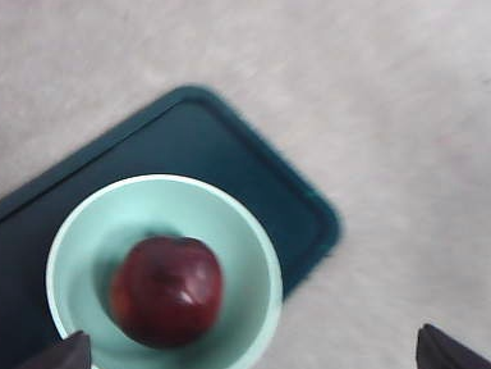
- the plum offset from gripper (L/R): left 4.8 cm
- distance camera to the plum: 30.4 cm
